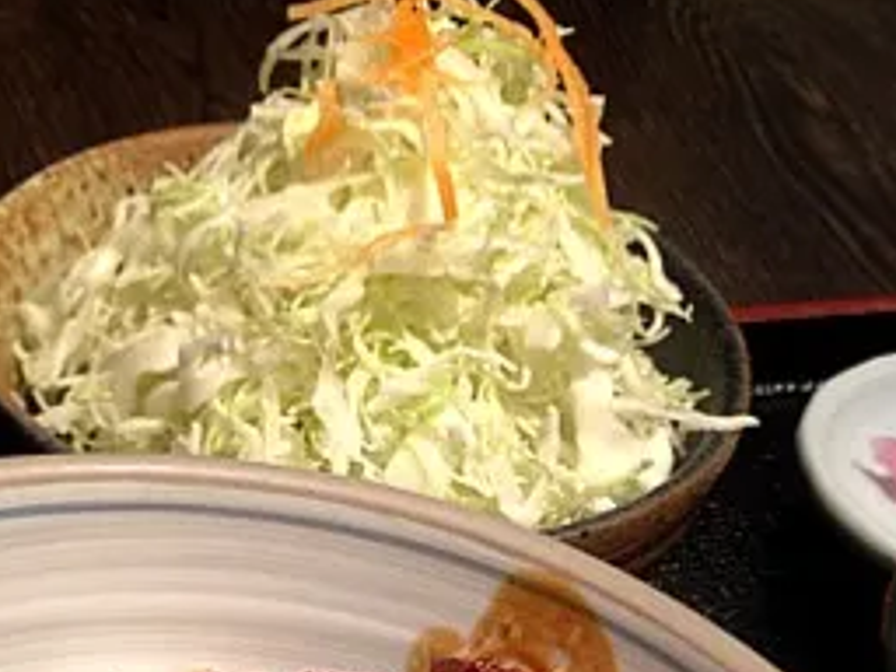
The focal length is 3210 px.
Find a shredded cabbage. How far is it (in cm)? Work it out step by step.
Location: (383, 274)
Edge pixels: (26, 309), (663, 267)
Size in the image = √((663 - 26)² + (309 - 267)²) = 638 px
Real size ≈ 11.8 cm
Distance from the camera = focal length × real size / size in the image = 3210 × 11.8 / 638 = 59.4 cm
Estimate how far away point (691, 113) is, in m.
0.802
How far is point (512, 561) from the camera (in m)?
0.468
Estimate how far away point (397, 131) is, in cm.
59.7
